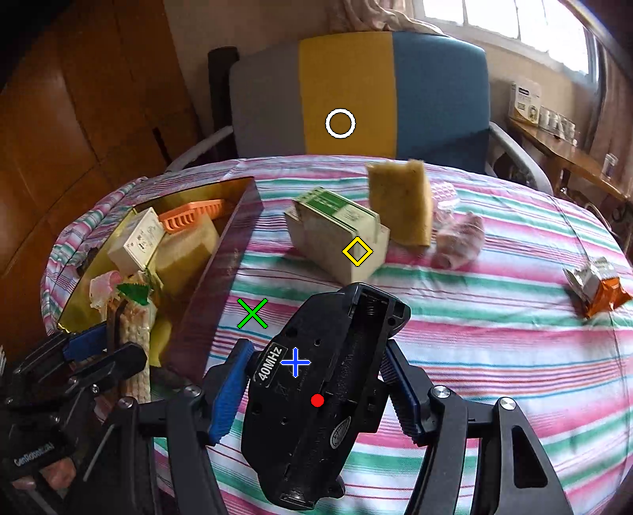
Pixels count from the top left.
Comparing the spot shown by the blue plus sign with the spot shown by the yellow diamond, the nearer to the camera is the spot shown by the blue plus sign.
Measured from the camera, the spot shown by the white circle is 31.6in away.
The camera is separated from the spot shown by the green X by 8.8in.
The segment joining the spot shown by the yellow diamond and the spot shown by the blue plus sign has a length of 4.4in.
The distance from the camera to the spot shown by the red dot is 3.4in.
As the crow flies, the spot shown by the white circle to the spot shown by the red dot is 38.1in.
